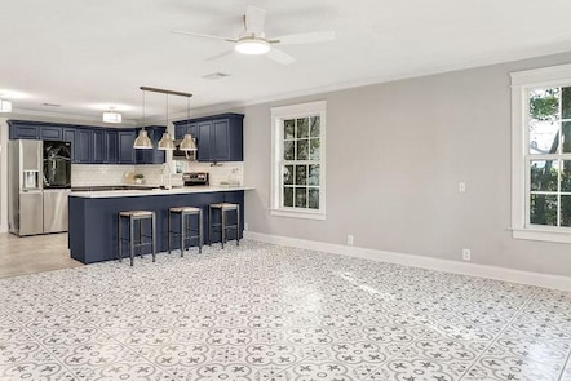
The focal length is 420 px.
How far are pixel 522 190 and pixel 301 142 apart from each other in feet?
10.8

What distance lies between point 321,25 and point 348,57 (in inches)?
46.3

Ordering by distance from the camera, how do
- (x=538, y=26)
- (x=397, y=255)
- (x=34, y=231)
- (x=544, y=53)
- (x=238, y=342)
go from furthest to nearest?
1. (x=34, y=231)
2. (x=397, y=255)
3. (x=544, y=53)
4. (x=538, y=26)
5. (x=238, y=342)

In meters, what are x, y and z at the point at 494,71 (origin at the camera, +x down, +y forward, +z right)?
(-1.37, 4.88, 2.39)

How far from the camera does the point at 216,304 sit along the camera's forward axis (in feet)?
13.1

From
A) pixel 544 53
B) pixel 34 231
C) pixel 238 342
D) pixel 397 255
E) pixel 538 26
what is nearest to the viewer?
pixel 238 342

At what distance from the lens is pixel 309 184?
6.86 metres

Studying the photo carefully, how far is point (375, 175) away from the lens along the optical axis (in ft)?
19.5

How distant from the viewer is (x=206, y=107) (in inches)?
326

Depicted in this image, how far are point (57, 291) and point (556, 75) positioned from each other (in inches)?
225

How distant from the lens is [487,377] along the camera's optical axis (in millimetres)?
2656

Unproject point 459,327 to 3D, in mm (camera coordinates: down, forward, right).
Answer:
(1098, 3486, 1391)

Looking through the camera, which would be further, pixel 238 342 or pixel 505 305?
pixel 505 305

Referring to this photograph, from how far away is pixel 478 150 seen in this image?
5.03 m

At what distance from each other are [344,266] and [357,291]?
1120mm

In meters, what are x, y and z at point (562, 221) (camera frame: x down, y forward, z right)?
(0.32, 4.60, 2.93)

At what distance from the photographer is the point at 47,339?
3.08m

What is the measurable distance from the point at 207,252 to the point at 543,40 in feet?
16.6

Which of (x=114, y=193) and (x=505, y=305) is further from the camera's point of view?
(x=114, y=193)

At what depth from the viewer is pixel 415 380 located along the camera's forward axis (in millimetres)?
2609

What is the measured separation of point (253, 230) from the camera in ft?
25.0

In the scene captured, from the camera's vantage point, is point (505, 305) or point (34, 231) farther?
point (34, 231)

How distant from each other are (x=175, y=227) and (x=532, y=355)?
518cm
